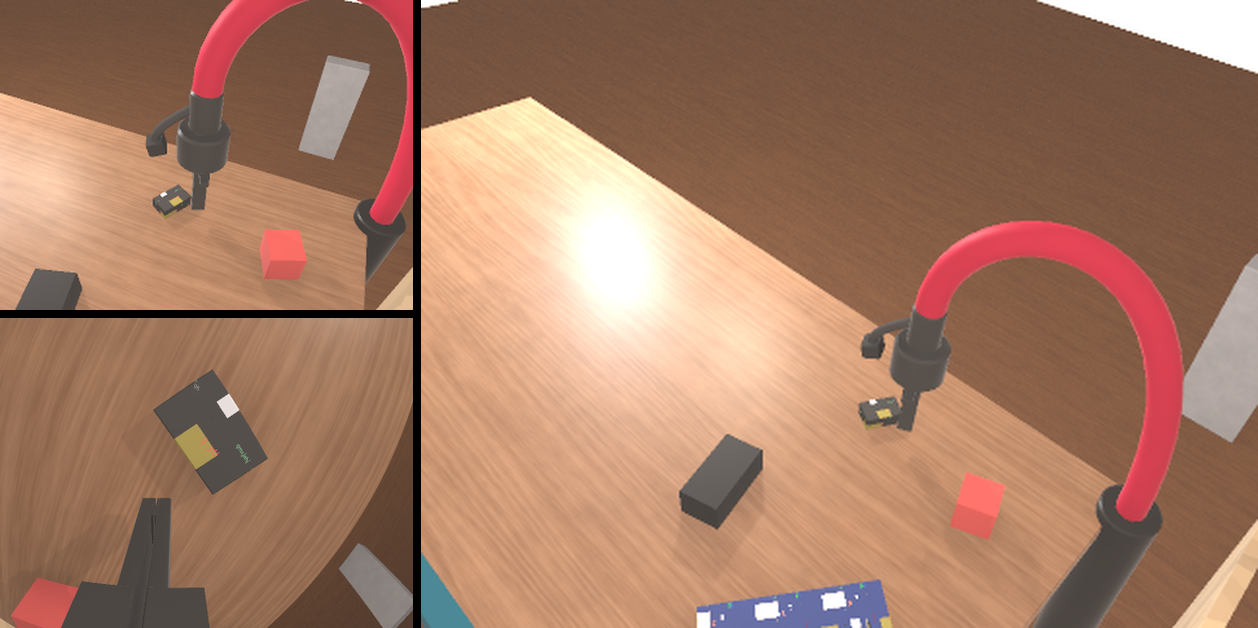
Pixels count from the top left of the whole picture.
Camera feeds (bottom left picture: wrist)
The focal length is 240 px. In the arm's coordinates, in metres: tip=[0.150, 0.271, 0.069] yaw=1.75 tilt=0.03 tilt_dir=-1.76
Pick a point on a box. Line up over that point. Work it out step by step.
Box: at (211, 432)
Going straight down, the gripper lands at: (161, 493)
Offset right in the picture ≈ 0.030 m
Offset up in the picture ≈ 0.047 m
Picture right, in the arm's axes = (cos(yaw), sin(yaw)) = (cos(1.75), sin(1.75)) = (-0.178, 0.984)
Picture up, in the arm's axes = (-sin(yaw), cos(yaw)) = (-0.984, -0.178)
Move = offset right · picture right + offset up · picture up = 0.030 · (-0.178, 0.984) + 0.047 · (-0.984, -0.178) = (-0.052, 0.021) m
Target = tip + move = (0.150, 0.271) + (-0.052, 0.021) = (0.098, 0.292) m
Distance to move = √((-0.052)² + 0.021²) = 0.056 m
Lined up before the move (within 0.02 m)? 0.056 ≥ 0.02, so no
